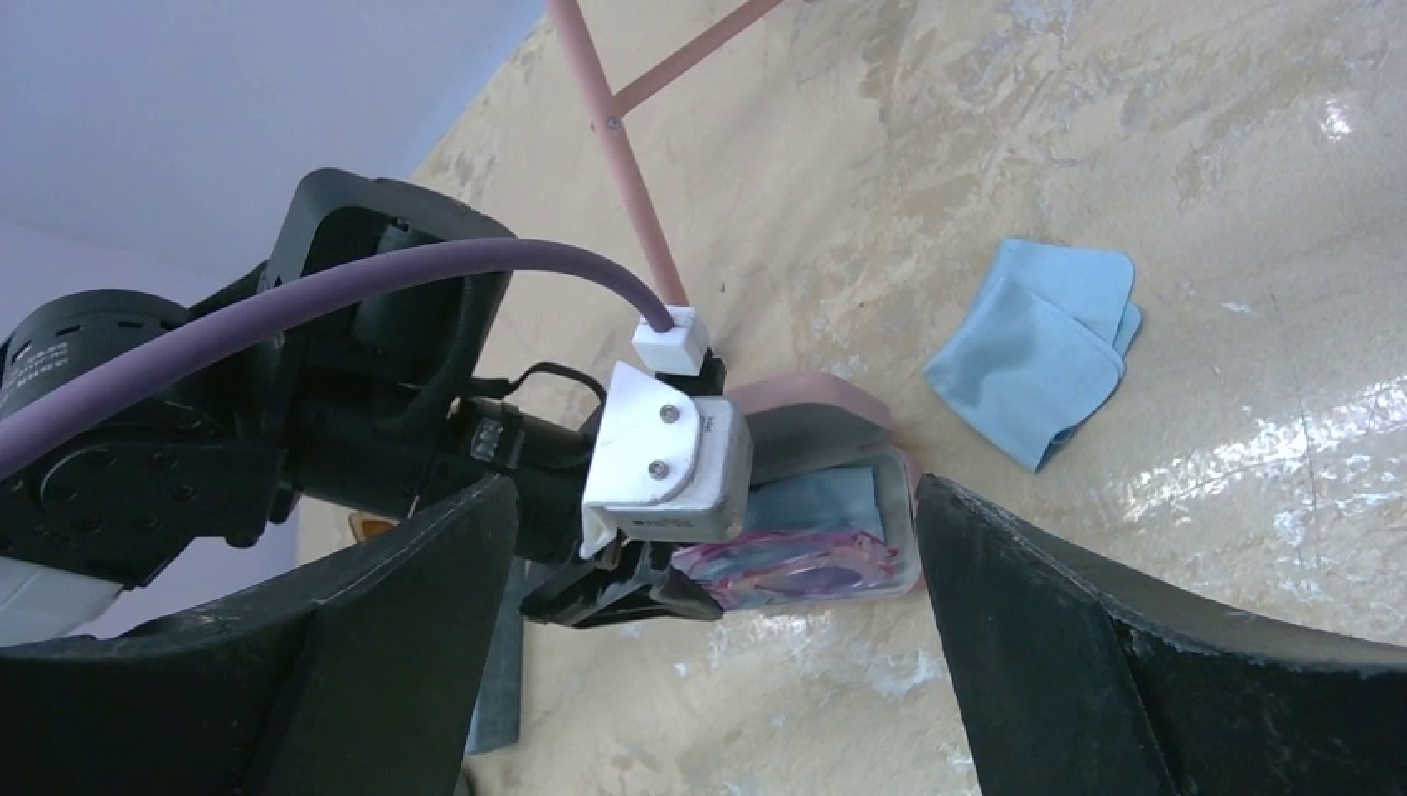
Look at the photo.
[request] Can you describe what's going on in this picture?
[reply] A black robot arm with a white boxy part near its gripper reaches over a worn, cream-coloured surface. Near its gripper is a pink case holding glasses, and a blue cloth lies off to one side. Dark gripper fingers frame the bottom of the view, and a purple cable arcs across the left.
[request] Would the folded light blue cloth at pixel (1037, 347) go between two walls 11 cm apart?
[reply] Yep
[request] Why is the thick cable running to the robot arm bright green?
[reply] The thick cable is actually purple, not green.
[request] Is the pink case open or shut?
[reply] Open
